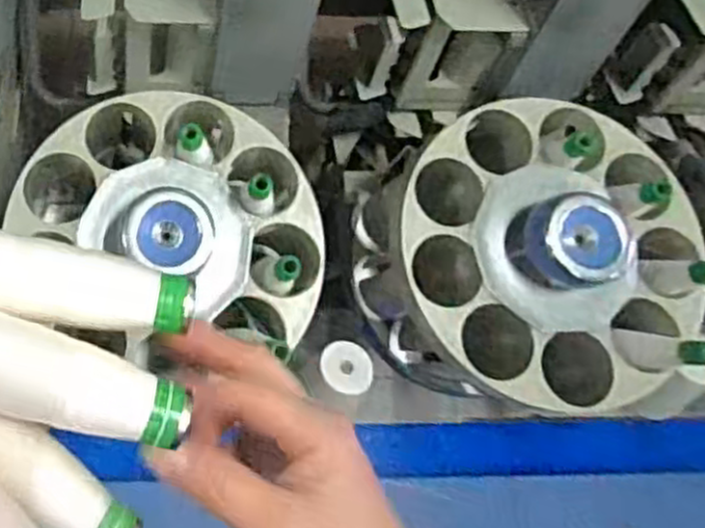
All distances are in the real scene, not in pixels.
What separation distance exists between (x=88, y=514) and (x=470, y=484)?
3.192 ft

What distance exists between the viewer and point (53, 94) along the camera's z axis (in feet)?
2.60

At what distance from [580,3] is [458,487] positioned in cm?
74.9

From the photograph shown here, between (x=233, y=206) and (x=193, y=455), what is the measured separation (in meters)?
0.28

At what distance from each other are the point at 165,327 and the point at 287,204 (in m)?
0.29

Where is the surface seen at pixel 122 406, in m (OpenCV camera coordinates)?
(-0.096, 0.058, 0.319)

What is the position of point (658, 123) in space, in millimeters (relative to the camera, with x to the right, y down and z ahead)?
(338, -171, 966)

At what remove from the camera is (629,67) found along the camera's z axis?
92.3cm

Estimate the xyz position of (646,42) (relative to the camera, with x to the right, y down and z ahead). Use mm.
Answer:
(310, -248, 896)

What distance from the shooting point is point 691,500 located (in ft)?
4.50

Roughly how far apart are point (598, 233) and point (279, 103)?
32.7 centimetres

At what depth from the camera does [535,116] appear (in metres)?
0.66

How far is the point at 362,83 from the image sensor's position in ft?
2.83

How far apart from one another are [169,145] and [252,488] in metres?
0.33

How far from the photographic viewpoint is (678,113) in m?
0.96

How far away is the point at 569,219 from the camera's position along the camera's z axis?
613 millimetres

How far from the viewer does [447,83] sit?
34.06 inches

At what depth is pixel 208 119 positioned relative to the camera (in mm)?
602
